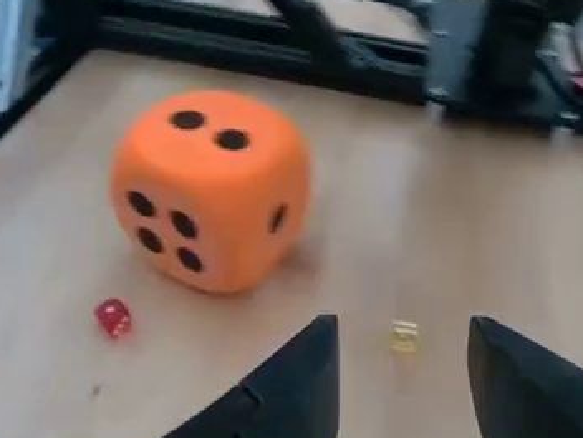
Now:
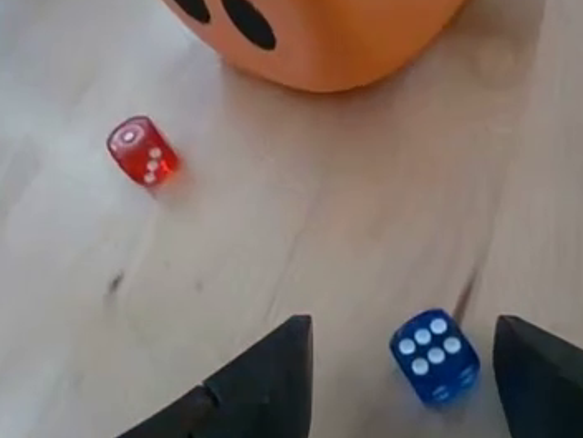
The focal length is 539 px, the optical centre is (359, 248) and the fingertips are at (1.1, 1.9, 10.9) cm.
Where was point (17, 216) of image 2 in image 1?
[15, 352]
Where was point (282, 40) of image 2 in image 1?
[204, 268]
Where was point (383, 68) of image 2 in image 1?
[249, 284]
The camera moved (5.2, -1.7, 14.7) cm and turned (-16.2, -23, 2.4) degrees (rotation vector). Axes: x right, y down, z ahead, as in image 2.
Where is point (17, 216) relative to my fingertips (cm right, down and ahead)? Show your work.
Same point in image 1: (15, 352)
Lens distortion: small
With the camera's turn undone = (15, 352) rotated by (16.2, 23, -2.4) degrees = (273, 200)
Disparity in x = 273 − 17 = 256 px
Pixels from centre = 273 − 359 = -86 px
Depth = (focal length × move right − pixels from centre × move ahead) ÷ disparity = (539 × 5.2 − (-86) × 14.7) ÷ 256 = (2802.8 − (-1264.2)) ÷ 256 = 4067 ÷ 256 = 15.9 cm
Right of the camera = (x − centre x) × depth ÷ focal length = (17 − 359) × 15.9 ÷ 539 = -10.1 cm
Down from the camera = (y − centre y) × depth ÷ focal length = (216 − 248) × 15.9 ÷ 539 = -0.9 cm
Offset = (right, down, depth) − fingertips = (-10.1, -0.9, 15.9) − (1.1, 1.9, 10.9) = (-11.2, -2.8, 5.0) cm
Would the fingertips close on that exact spot? no
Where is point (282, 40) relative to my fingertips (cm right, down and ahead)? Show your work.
Same point in image 1: (204, 268)
Lens distortion: small
With the camera's turn undone = (204, 268) rotated by (16.2, 23, -2.4) degrees = (423, 115)
Disparity in x = 423 − 282 = 141 px
Pixels from centre = 423 − 359 = 64 px
Depth = (focal length × move right − pixels from centre × move ahead) ÷ disparity = (539 × 5.2 − 64 × 14.7) ÷ 141 = (2802.8 − 940.8) ÷ 141 = 1862 ÷ 141 = 13.2 cm
Right of the camera = (x − centre x) × depth ÷ focal length = (282 − 359) × 13.2 ÷ 539 = -1.9 cm
Down from the camera = (y − centre y) × depth ÷ focal length = (40 − 248) × 13.2 ÷ 539 = -5.1 cm
Offset = (right, down, depth) − fingertips = (-1.9, -5.1, 13.2) − (1.1, 1.9, 10.9) = (-3.0, -7.0, 2.3) cm
Would the fingertips close on that exact spot? no
